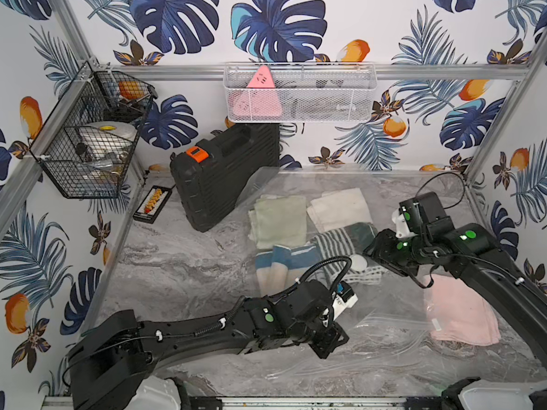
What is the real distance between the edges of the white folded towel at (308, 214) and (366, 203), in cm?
19.3
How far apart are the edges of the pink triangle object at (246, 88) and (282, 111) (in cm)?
12.4
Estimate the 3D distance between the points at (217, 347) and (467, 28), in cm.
94.9
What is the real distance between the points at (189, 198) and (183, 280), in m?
0.24
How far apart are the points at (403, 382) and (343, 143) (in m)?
0.74
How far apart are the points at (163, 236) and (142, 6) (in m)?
0.62
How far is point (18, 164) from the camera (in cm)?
70.1
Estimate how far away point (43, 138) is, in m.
0.76
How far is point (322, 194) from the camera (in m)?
1.15
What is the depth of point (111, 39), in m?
0.89
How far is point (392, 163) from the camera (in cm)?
125.9
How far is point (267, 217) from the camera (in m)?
1.08
